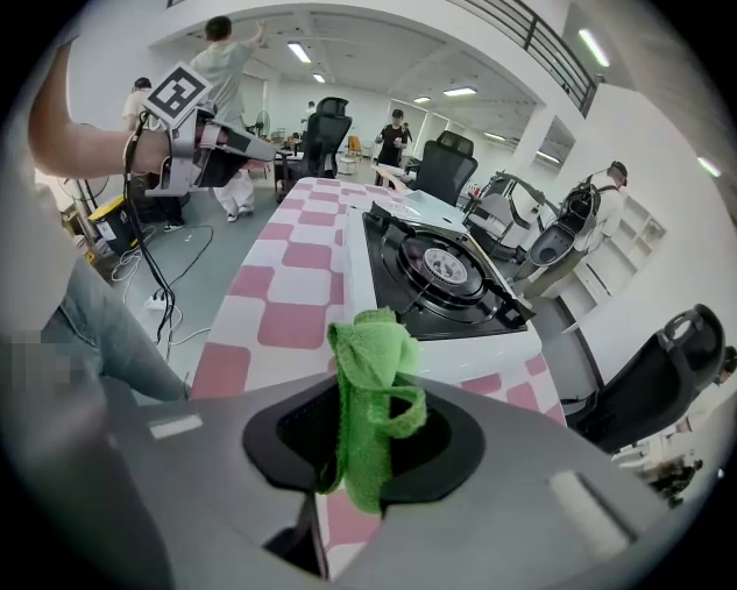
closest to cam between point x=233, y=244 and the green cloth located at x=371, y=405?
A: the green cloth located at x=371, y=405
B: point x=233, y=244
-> A
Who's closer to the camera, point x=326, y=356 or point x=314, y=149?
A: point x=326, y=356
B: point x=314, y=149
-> A
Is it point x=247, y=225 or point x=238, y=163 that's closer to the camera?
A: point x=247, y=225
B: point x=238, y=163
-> B
